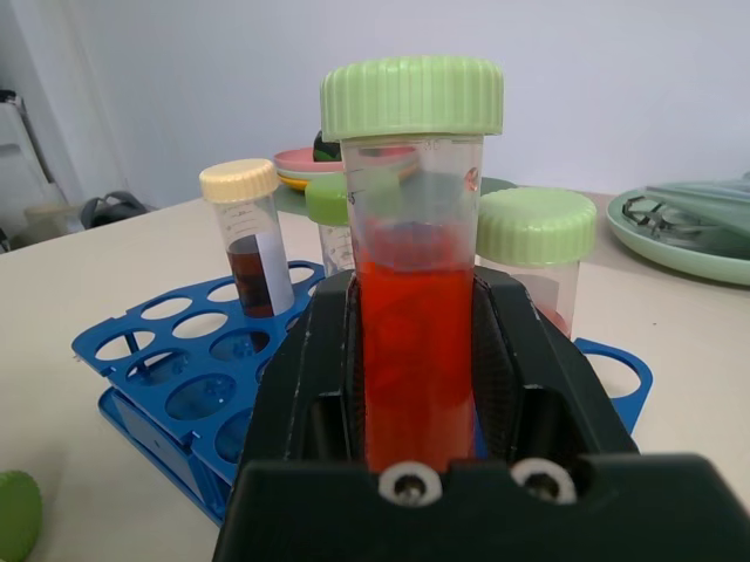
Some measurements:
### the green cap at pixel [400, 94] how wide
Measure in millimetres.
About 11mm.

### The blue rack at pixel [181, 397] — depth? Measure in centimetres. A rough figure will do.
About 19cm.

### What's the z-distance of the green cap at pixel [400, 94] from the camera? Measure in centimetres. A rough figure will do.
About 7cm.

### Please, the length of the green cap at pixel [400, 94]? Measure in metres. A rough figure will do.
About 0.03m.

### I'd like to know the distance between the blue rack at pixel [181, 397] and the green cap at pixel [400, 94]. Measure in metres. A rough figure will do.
About 0.16m.

